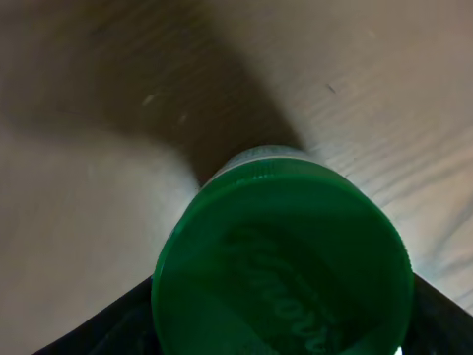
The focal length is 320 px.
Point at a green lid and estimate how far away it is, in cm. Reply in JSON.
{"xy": [282, 280], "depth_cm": 7.3}
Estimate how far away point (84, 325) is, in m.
0.064
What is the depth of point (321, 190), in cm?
7.0
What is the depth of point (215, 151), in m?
0.163
